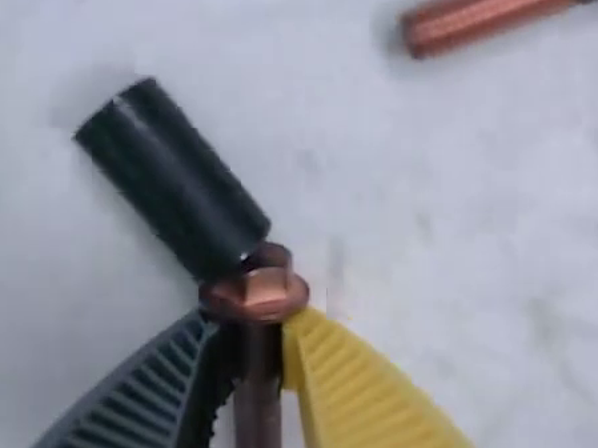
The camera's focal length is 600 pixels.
The distance between the lens and the spot at x=121, y=292 is 0.128 meters.
The distance between the lens and the loose sleeve located at x=171, y=176 is 0.110 meters.
The distance between the lens and the spot at x=370, y=319 is 0.129 meters.
The distance between the lens and the tabletop located at x=524, y=228 is 0.124 meters.
The distance between the lens and the spot at x=366, y=404 is 0.098 meters.
The distance between the lens and the spot at x=64, y=112 is 0.119 meters.
